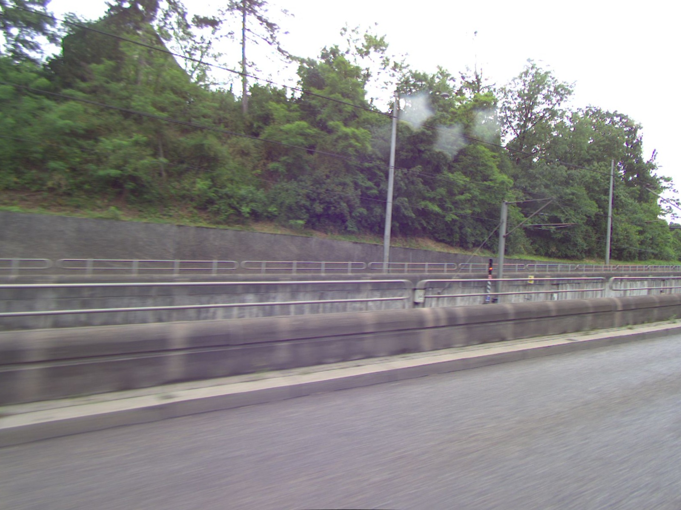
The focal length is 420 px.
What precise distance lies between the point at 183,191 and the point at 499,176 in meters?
24.4

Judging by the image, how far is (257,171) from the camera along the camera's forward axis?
26560mm

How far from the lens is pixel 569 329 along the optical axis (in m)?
7.87

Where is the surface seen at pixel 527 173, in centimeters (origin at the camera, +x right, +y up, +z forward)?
(2182, 913, 4842)

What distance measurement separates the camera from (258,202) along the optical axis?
80.9 ft

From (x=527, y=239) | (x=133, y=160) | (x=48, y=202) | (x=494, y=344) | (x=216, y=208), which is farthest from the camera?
(x=527, y=239)

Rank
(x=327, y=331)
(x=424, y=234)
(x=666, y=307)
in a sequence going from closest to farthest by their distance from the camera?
(x=327, y=331) < (x=666, y=307) < (x=424, y=234)

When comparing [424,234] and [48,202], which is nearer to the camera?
[48,202]

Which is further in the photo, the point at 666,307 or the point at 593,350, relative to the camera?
the point at 666,307

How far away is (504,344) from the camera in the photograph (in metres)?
6.61

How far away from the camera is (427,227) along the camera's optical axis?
32.0 m

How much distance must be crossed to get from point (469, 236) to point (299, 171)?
47.5 ft

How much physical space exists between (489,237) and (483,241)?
2.10 feet

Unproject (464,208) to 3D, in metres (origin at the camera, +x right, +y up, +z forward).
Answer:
(9.51, 3.42, 31.91)

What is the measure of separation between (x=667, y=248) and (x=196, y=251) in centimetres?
7490

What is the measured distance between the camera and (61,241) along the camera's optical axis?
60.6 feet

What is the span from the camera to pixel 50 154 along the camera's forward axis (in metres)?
20.9

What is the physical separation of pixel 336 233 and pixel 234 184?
271 inches

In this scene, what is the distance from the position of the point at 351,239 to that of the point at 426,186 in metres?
7.84

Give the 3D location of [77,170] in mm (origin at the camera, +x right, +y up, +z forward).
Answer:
(-13093, 4033, 21261)

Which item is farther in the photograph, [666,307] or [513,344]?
[666,307]

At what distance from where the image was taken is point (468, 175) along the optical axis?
35.3 m

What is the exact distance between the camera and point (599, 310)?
8521 mm
